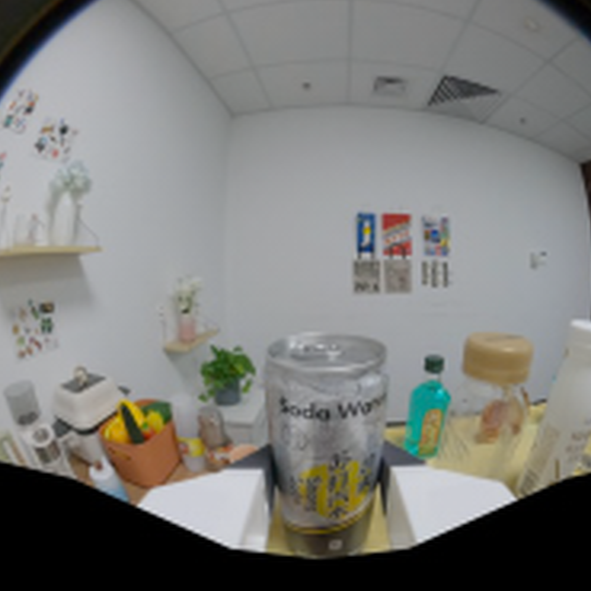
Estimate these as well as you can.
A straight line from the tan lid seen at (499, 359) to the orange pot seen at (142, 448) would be 65 cm long.
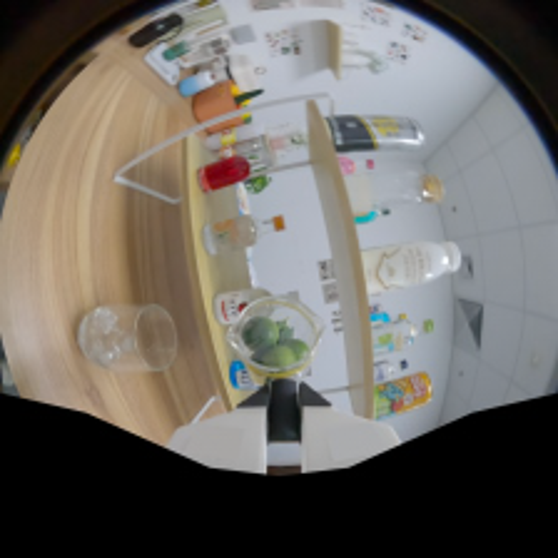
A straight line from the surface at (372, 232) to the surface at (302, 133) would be 115 cm long.
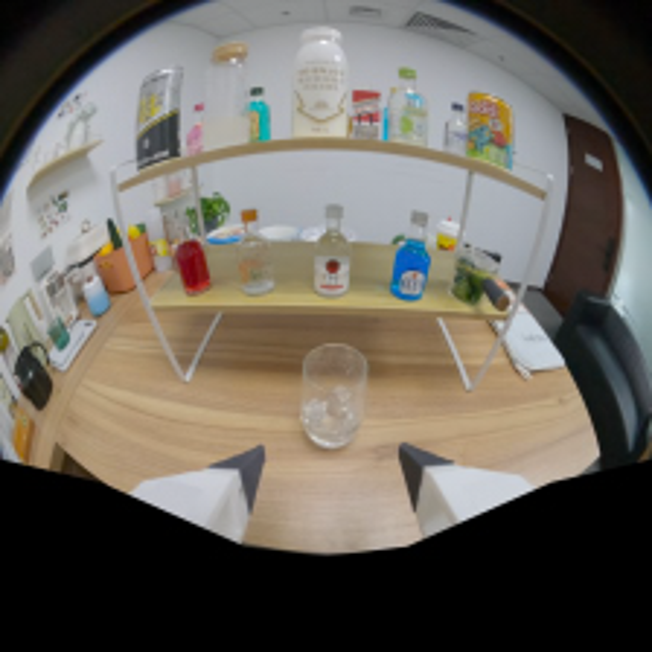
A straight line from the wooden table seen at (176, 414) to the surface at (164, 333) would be 22 cm long.
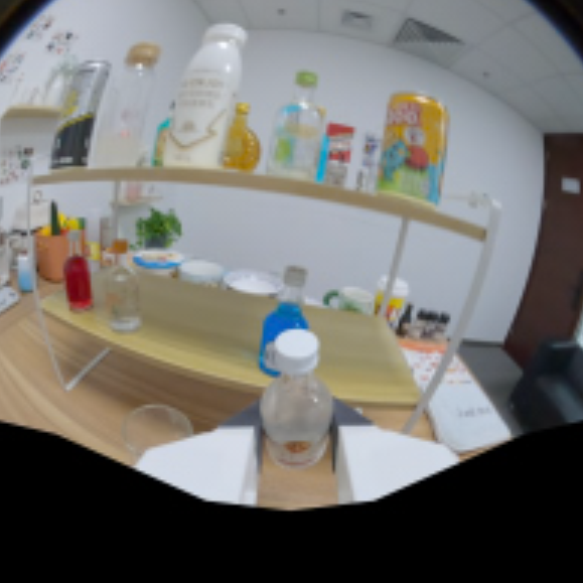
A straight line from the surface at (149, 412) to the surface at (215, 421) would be 18 cm long.
